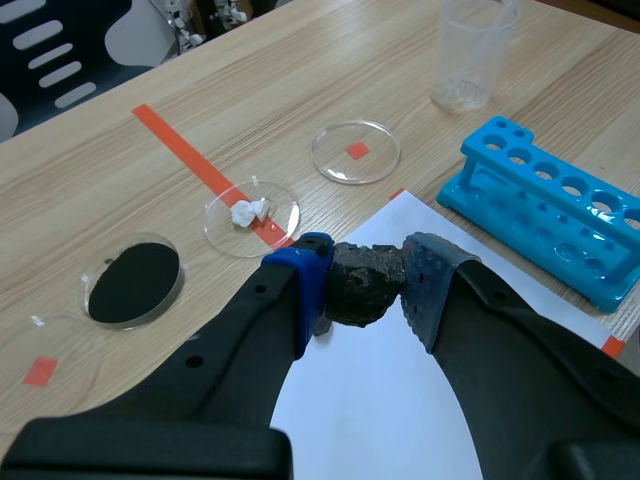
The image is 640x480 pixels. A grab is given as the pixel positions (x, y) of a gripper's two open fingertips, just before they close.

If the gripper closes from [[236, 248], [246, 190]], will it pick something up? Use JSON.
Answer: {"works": true}

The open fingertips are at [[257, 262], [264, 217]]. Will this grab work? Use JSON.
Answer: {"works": false, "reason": "finger_hits_object"}

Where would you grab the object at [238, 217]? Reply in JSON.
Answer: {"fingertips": [[249, 238], [252, 198]]}

